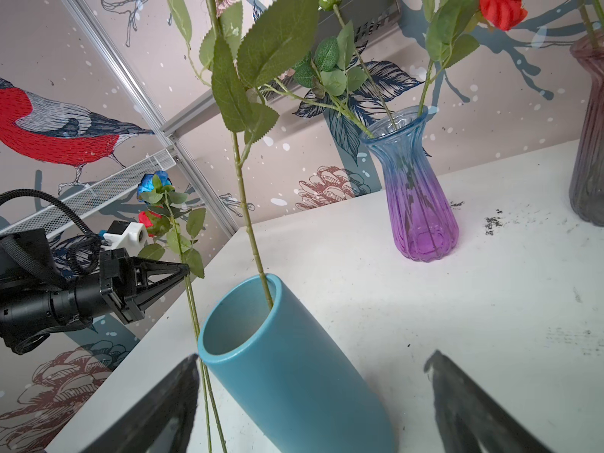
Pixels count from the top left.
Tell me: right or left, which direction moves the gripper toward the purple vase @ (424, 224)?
Right
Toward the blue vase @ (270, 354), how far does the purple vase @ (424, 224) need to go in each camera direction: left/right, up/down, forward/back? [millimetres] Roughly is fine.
Left 199 millimetres, then down 77 millimetres, then back 238 millimetres
